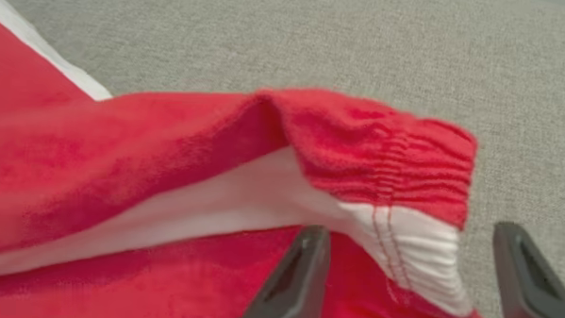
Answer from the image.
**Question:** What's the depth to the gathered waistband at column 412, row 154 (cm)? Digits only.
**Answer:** 9.0

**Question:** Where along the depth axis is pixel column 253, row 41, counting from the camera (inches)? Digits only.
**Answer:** 9.5

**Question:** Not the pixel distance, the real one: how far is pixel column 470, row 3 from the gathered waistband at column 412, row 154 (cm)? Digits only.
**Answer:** 24.2

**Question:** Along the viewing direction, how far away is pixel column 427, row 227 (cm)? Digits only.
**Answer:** 8.6

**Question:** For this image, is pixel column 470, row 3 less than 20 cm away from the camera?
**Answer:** No.

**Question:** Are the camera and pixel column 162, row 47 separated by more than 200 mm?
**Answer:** Yes.

